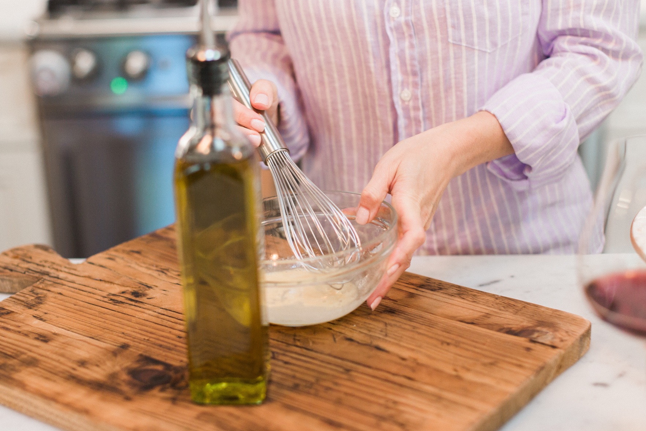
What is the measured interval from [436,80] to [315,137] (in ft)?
0.74

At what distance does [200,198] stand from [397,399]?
0.71 ft

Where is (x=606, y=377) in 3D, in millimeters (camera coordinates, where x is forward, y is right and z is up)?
(627, 238, -136)

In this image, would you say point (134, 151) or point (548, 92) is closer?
point (548, 92)

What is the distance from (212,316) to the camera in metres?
0.54

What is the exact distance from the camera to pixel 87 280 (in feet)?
2.63

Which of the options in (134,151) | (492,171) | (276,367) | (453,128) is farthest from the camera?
(134,151)

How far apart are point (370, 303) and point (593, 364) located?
0.66 feet

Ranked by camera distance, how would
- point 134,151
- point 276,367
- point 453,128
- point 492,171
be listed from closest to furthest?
point 276,367
point 453,128
point 492,171
point 134,151

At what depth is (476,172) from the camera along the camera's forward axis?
3.32 ft

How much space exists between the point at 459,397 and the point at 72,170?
126cm

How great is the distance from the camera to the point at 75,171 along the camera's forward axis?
1.62 metres

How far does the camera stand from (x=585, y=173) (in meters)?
1.15

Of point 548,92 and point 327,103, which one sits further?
point 327,103

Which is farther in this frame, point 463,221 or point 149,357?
point 463,221

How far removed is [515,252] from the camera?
105 centimetres

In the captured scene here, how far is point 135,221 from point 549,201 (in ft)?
3.15

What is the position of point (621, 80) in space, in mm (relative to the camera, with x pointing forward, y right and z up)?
(905, 361, 163)

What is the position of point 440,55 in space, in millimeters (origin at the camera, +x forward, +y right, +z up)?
(941, 147, 201)

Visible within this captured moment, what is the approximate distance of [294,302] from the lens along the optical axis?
65cm

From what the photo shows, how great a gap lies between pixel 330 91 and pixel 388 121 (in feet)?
0.29

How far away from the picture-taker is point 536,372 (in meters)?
0.60

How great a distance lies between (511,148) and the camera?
35.1 inches
